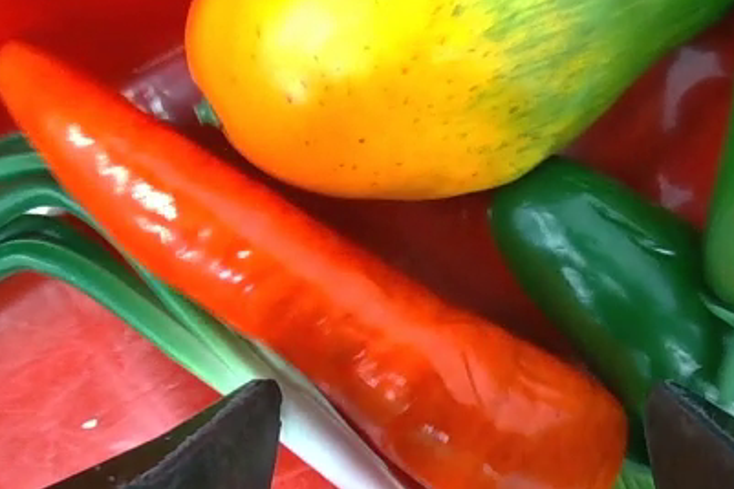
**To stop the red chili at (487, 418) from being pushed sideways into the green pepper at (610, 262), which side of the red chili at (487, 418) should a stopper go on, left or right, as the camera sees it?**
right

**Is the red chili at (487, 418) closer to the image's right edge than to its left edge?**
yes

